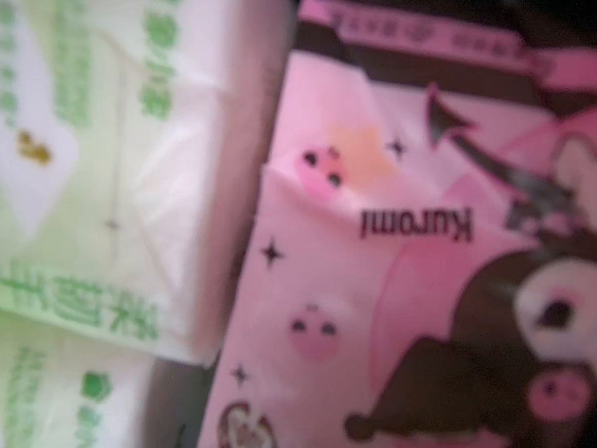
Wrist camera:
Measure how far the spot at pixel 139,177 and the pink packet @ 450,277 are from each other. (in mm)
roughly 41 mm
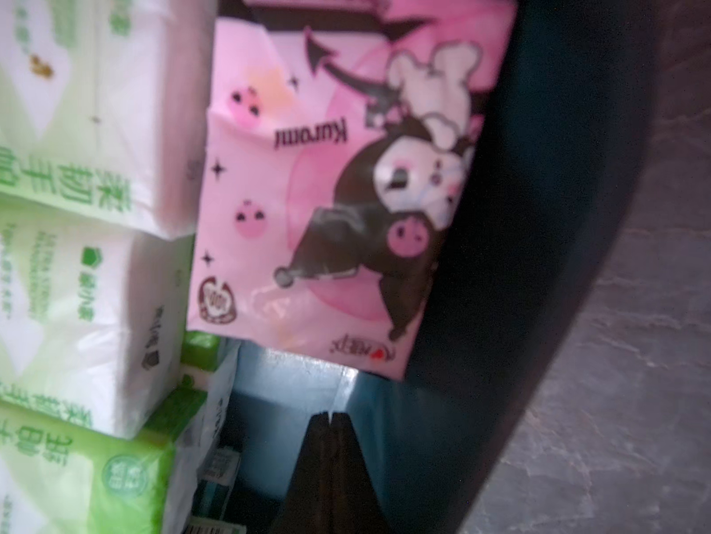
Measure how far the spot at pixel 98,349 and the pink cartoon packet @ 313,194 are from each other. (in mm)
roughly 59 mm
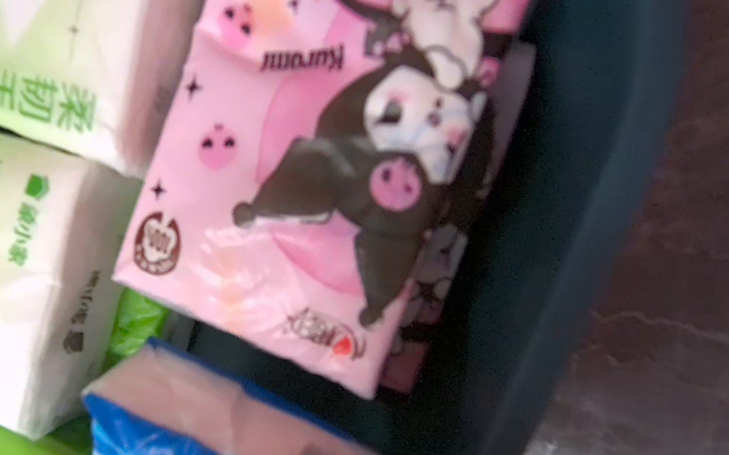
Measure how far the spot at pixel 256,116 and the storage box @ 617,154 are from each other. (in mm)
roughly 52 mm
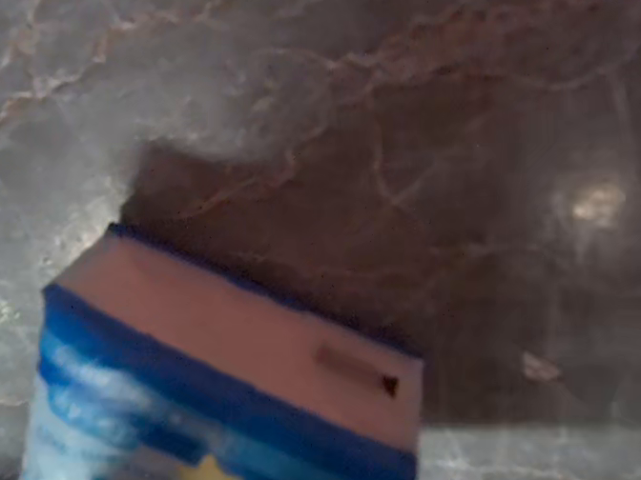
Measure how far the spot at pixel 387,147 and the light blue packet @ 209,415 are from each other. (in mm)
roughly 41 mm
